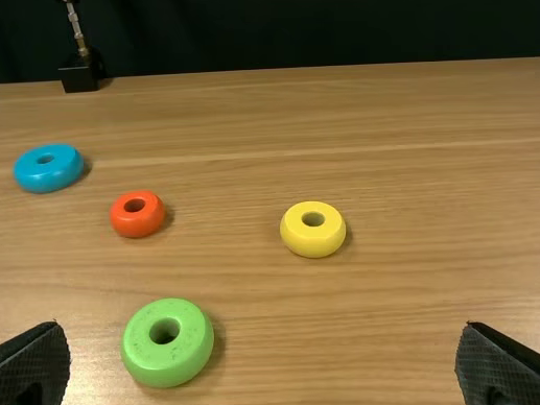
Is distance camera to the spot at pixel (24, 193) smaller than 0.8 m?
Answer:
Yes
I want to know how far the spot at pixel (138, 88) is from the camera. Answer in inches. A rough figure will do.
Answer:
Its depth is about 22 in.
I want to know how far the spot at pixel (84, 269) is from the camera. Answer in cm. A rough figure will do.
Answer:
It's 30 cm away.
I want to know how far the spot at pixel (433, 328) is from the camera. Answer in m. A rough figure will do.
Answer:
Depth: 0.25 m.
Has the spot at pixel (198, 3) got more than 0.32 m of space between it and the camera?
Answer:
Yes
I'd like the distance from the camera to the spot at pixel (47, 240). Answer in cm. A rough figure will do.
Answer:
It's 32 cm away.
